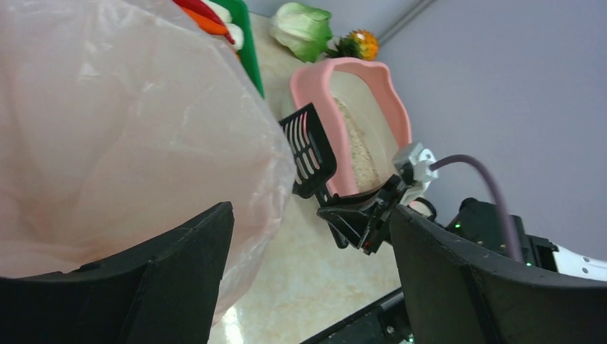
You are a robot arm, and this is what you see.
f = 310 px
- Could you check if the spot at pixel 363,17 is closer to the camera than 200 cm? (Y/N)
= Y.
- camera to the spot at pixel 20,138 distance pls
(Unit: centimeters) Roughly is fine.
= 25
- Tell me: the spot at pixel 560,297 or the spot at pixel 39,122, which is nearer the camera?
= spot at pixel 560,297
